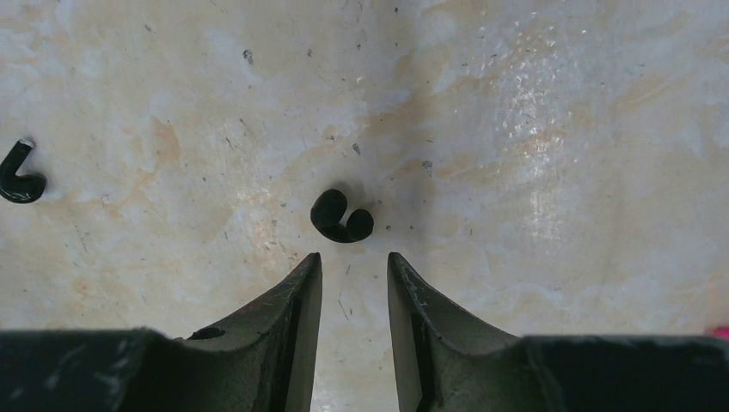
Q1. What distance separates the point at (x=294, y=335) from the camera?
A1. 83 mm

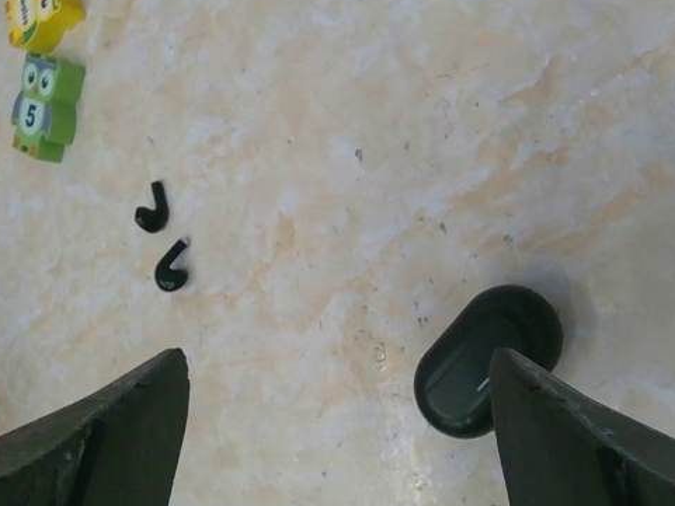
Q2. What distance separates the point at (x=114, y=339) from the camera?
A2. 395 mm

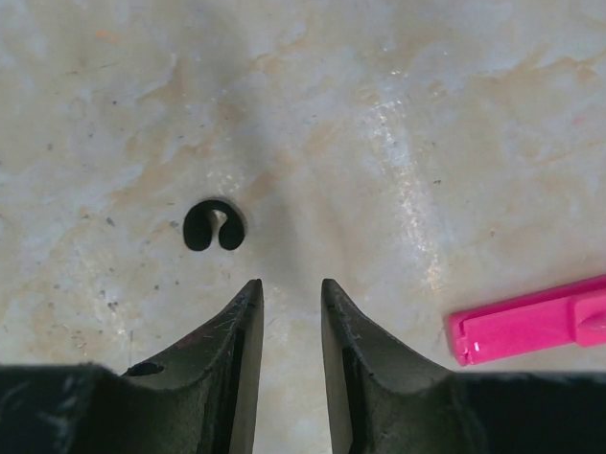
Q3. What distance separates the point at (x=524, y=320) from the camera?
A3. 195 mm

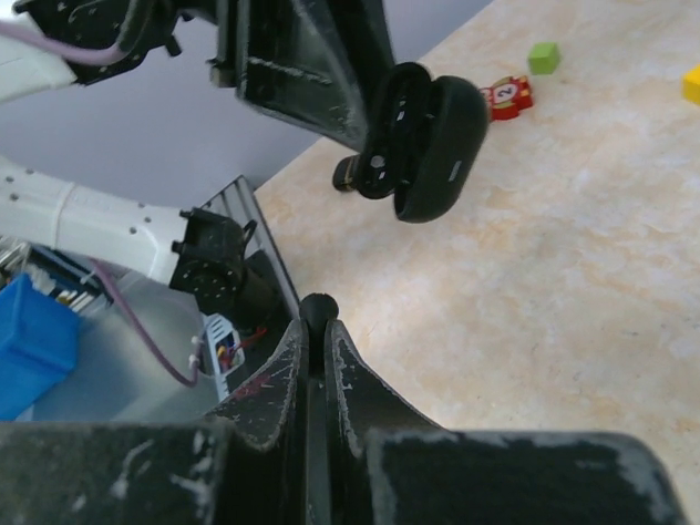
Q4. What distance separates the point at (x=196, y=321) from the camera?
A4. 641 mm

